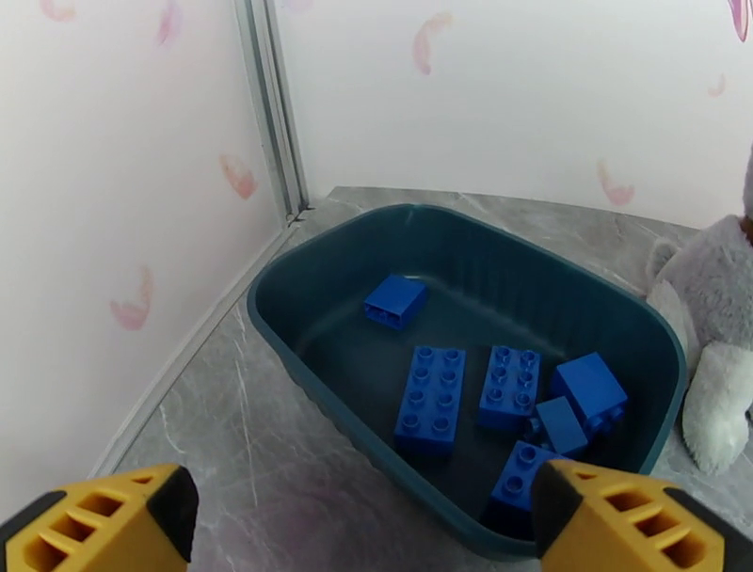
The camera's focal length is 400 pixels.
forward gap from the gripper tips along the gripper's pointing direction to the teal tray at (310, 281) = 191 millimeters
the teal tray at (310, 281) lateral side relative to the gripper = left
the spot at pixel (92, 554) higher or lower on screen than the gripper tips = lower
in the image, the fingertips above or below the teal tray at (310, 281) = below
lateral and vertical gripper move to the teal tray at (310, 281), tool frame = left: 40 millimeters, down: 34 millimeters
